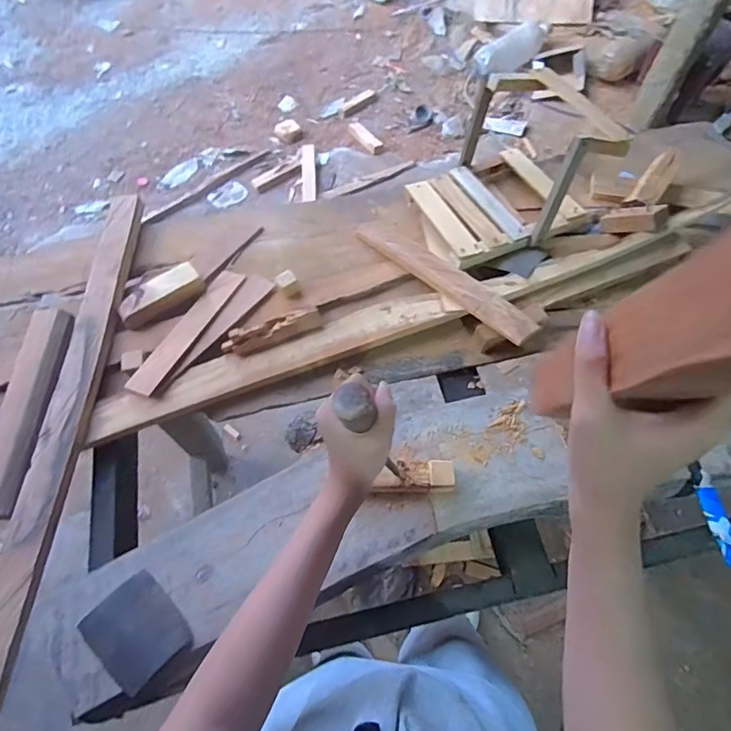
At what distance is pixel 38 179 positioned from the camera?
195.2 centimetres

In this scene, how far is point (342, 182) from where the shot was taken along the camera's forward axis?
1.85 meters

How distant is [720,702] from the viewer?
1130 millimetres

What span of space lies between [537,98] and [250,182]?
125.4cm

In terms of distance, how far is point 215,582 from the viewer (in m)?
0.55

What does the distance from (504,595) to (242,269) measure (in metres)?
0.65

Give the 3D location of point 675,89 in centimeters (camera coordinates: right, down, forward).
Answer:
(108.4, -96.3, 168.6)

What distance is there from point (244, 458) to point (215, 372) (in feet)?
2.46

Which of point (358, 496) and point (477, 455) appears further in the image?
point (477, 455)

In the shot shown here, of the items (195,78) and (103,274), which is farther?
(195,78)

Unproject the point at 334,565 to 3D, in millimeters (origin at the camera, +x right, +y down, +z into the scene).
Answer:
(-36, 233, 561)

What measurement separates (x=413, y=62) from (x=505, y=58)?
0.44 m

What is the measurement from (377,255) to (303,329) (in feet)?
0.67

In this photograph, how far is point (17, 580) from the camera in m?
0.56

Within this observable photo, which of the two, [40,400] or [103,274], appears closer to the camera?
[40,400]

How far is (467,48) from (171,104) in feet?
4.47

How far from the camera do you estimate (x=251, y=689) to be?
1.170 ft

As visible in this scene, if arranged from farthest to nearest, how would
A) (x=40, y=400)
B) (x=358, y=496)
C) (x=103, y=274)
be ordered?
(x=103, y=274), (x=40, y=400), (x=358, y=496)

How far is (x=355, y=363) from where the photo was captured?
76.2 cm

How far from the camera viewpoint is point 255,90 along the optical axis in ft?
7.18

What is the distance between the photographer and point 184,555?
0.56 m

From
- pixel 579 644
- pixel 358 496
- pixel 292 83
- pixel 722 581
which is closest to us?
pixel 579 644

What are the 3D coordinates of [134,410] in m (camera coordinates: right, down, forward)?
(-0.334, 0.065, 0.697)
